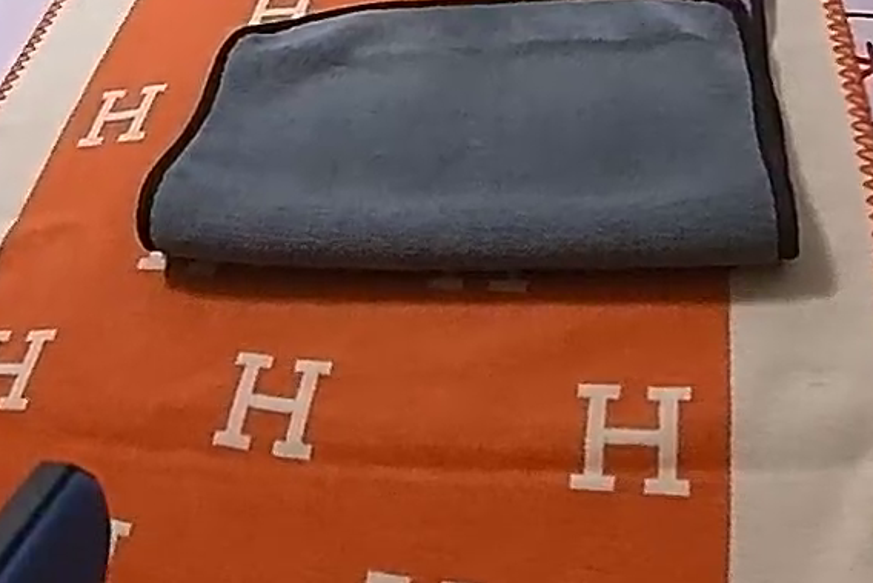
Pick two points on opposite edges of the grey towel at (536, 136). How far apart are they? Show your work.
Actual size ≈ 30.1 cm
Edges: (153, 170), (779, 115)
Apparent size = √((779 − 153)² + (170 − 115)²) = 628 px
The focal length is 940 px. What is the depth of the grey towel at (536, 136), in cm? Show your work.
Distance from the camera = focal length × actual size ÷ apparent size = 940 × 30.1 ÷ 628 = 45.1 cm
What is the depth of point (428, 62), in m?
0.49
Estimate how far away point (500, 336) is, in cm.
38.6
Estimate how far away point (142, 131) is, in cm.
50.9
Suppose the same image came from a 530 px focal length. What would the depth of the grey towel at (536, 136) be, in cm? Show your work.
Distance from the camera = focal length × actual size ÷ apparent size = 530 × 30.1 ÷ 628 = 25.4 cm
